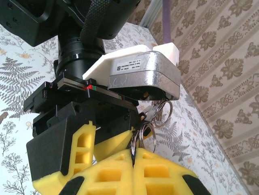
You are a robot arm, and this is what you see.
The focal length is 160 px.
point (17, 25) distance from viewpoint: 16 cm
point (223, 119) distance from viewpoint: 52 cm
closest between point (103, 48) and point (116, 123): point (116, 123)
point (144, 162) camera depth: 7 cm
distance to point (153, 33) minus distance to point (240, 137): 35 cm
